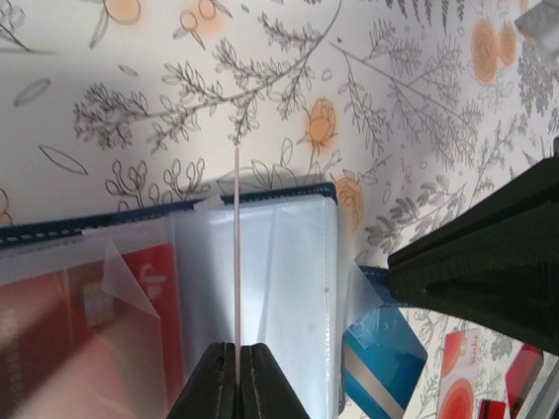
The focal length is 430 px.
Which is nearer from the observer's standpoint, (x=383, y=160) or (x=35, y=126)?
(x=35, y=126)

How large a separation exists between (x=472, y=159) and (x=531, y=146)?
0.372 ft

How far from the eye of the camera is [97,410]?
114mm

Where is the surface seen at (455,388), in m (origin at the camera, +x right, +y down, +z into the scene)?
(0.114, 0.118, 0.293)

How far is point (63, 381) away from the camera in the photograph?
107 millimetres

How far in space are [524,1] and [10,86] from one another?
1.203 feet

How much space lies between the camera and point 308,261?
169mm

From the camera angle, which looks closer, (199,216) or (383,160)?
(199,216)

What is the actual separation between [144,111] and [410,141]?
154mm

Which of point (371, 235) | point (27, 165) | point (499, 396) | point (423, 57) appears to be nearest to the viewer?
point (27, 165)

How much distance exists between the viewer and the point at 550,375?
0.447 metres

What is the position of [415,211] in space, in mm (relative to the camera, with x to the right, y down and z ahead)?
(72, 1, 242)

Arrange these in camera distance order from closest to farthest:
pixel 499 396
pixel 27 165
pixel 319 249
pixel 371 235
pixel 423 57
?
pixel 27 165 → pixel 319 249 → pixel 371 235 → pixel 423 57 → pixel 499 396

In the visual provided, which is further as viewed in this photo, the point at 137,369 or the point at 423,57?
the point at 423,57

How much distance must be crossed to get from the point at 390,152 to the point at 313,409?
125mm

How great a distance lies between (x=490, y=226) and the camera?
0.171 metres

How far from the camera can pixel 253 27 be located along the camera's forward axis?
0.501ft

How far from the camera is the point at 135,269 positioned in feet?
0.398

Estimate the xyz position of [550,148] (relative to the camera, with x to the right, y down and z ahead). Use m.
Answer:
(0.237, -0.053, 0.403)

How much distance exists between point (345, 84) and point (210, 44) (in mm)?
73

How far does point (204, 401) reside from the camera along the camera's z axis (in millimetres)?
65

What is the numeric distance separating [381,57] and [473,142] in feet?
0.370

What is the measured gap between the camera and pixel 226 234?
13.9 centimetres
